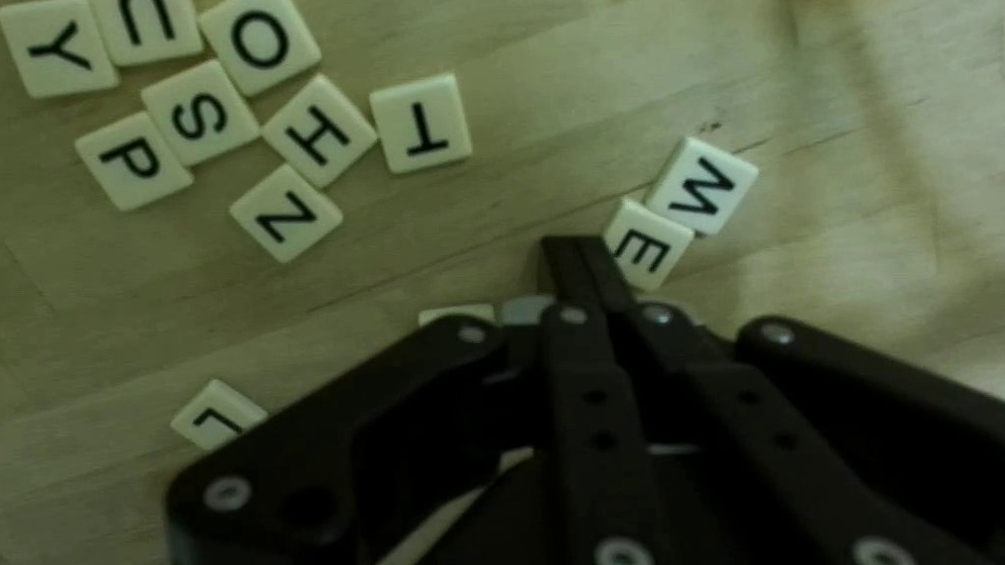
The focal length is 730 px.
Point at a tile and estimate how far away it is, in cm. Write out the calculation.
Position in the image: (64, 66)
Endpoints: (15, 63), (98, 31)
Size in the image = √((98 - 15)² + (63 - 31)²) = 89 px
True size ≈ 1.9 cm
Depth = focal length × true size / size in the image = 730 × 1.9 / 89 = 15.6 cm
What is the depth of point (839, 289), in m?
0.181
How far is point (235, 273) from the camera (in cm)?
17.4
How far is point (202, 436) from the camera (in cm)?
19.2
